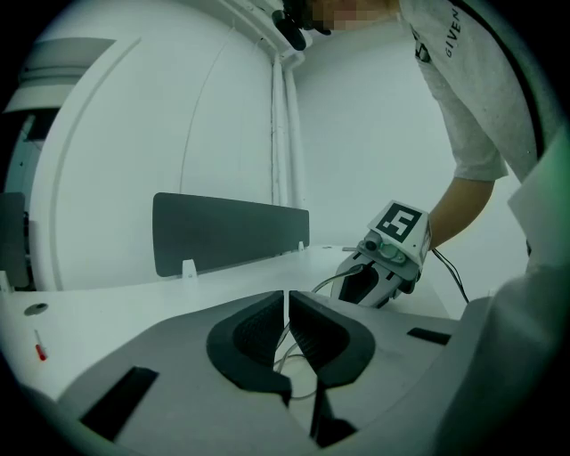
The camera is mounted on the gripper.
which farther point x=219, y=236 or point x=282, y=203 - point x=282, y=203
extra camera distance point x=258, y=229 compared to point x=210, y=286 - 266mm
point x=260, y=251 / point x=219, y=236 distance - 201mm
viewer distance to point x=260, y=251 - 581mm
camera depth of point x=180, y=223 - 336mm
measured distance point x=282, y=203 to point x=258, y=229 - 265mm
